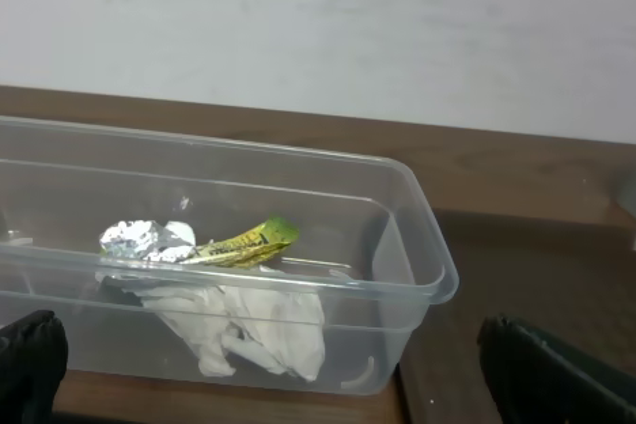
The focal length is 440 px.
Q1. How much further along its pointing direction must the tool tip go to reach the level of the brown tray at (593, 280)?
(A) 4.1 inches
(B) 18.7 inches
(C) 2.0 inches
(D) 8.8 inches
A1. D

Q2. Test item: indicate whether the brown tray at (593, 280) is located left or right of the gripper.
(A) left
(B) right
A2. B

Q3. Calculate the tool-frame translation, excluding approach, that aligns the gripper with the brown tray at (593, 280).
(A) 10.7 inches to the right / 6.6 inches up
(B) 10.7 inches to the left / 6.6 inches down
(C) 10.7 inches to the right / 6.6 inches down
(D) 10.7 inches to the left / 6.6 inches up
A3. C

